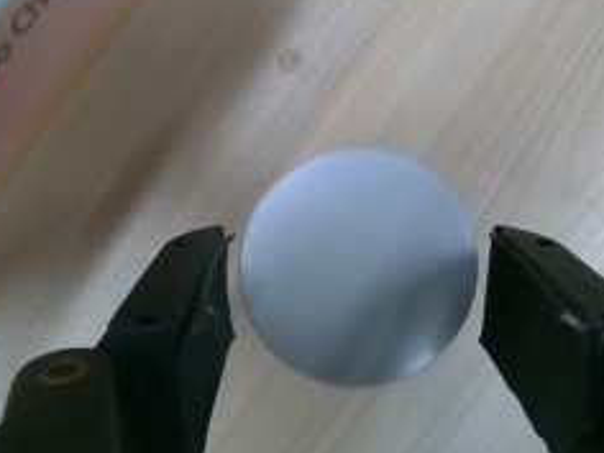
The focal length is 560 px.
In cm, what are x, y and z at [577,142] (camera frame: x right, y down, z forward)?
(7.6, -2.3, 15.2)

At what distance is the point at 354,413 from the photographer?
15.0 cm

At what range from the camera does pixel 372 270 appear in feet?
0.307

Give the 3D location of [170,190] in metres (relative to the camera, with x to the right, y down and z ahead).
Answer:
(-0.033, -0.009, 0.141)

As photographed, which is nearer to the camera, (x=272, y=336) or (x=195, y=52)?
(x=272, y=336)

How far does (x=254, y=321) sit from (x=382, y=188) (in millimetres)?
28

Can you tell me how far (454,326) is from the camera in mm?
92

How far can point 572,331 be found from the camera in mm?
71

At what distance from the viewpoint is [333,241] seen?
0.274ft

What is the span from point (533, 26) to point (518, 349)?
0.099m

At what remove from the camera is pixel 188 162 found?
5.57 inches

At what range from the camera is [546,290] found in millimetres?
79

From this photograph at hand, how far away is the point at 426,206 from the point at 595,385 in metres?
0.032

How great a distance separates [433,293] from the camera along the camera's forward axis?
93 mm

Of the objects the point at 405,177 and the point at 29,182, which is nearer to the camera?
the point at 405,177

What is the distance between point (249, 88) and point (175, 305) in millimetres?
82

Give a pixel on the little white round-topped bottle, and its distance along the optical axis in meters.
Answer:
(359,264), 0.093 meters
